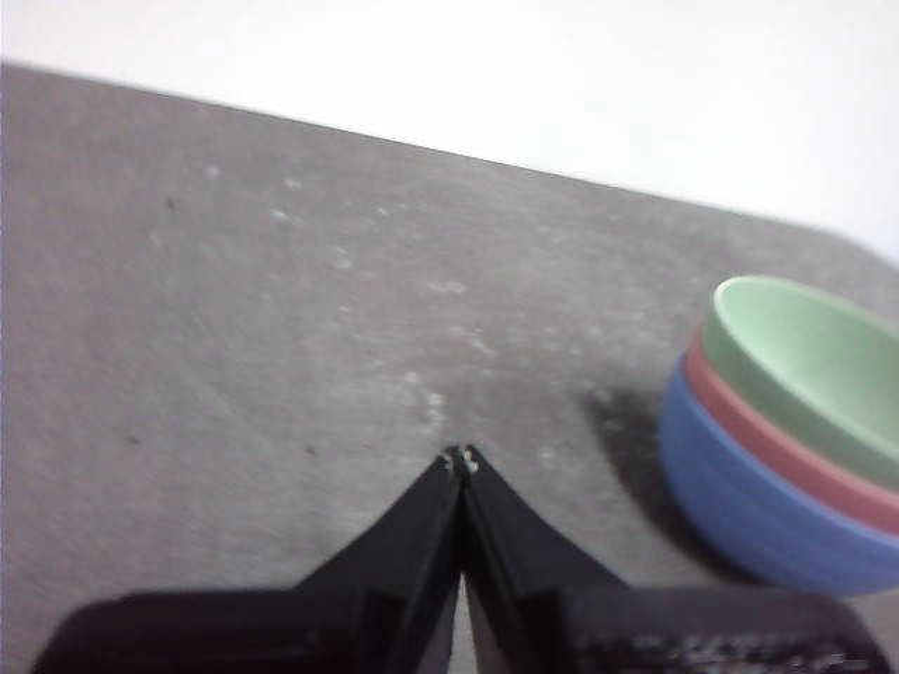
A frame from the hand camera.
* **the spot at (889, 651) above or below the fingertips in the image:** below
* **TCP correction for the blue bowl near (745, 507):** 12.0 centimetres to the right, then 9.1 centimetres down
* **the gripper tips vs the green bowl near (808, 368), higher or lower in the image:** lower
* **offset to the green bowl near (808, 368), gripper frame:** 19.8 centimetres to the right, then 7.3 centimetres down, then 22.1 centimetres forward
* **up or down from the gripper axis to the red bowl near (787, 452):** down
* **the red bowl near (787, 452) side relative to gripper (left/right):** right
